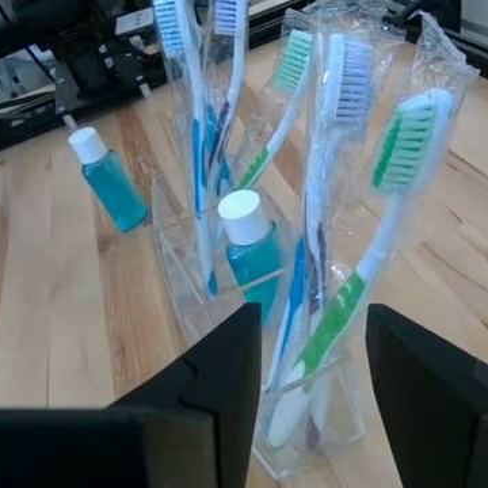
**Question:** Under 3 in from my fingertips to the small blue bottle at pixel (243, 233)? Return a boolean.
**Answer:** false

